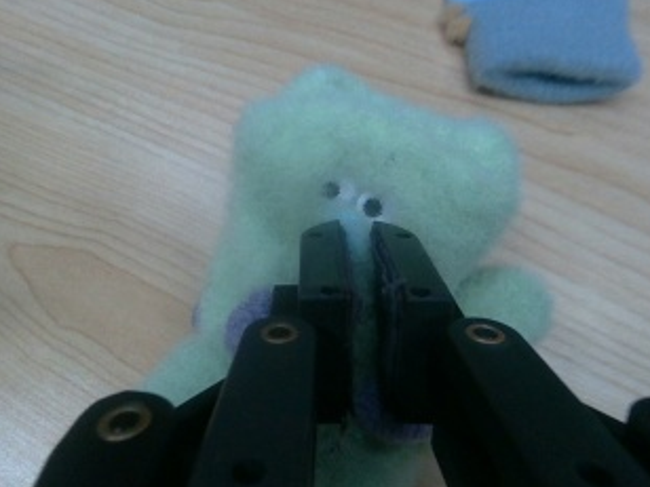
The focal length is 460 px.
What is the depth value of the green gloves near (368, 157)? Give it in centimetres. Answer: 8.9 centimetres.
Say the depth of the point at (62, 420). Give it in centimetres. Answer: 11.8 centimetres.
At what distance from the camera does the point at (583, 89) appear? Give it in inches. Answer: 6.6 inches.
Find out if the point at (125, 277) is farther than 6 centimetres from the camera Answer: Yes.
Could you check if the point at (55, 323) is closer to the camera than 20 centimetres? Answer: Yes.
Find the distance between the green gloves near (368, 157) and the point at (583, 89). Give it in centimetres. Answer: 12.3 centimetres.
